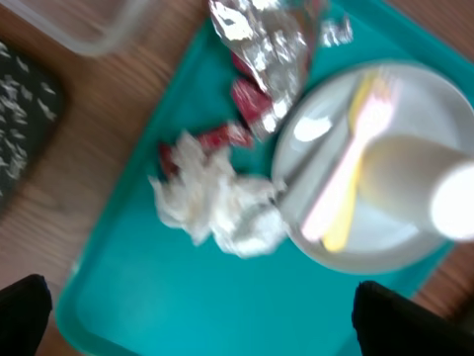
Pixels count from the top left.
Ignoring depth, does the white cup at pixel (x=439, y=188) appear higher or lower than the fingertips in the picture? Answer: higher
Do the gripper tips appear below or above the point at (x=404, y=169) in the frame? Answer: below
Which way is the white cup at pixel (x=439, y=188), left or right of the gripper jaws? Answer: right
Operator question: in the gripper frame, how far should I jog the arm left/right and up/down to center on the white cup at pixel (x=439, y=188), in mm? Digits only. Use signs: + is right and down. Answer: [159, 27]
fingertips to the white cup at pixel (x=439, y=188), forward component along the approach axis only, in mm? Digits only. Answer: 118
